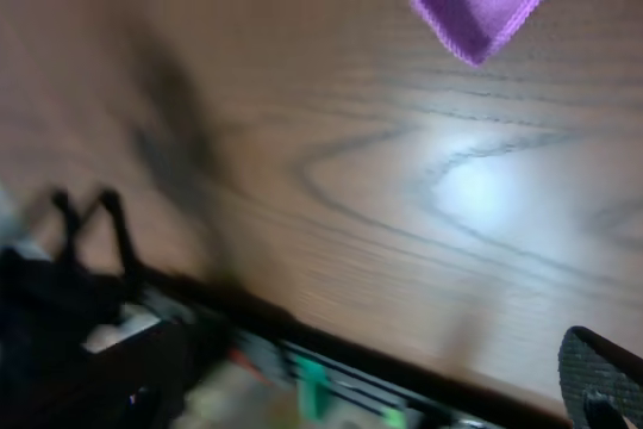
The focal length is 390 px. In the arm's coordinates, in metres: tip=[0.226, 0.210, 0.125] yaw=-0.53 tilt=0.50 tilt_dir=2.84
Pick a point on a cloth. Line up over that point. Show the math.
Cloth: pixel (474, 24)
Going straight down, the gripper lands at: (498, 158)
Gap right in the picture: about -0.019 m
Gap up in the picture: about 0.063 m
Picture right, in the arm's axes = (cos(yaw), sin(yaw)) = (cos(-0.53), sin(-0.53)) = (0.863, -0.506)
Picture up, in the arm's axes = (-sin(yaw), cos(yaw)) = (0.506, 0.863)
Move = gap right * picture right + gap up * picture up = -0.019 * (0.863, -0.506) + 0.063 * (0.506, 0.863) = (0.015, 0.064) m
New position = tip + move = (0.226, 0.210) + (0.015, 0.064) = (0.241, 0.274) m
Distance to move = sqrt(0.015^2 + 0.064^2) = 0.066 m
Lined up to begin with (within 0.02 m)? 0.066 >= 0.02, so no
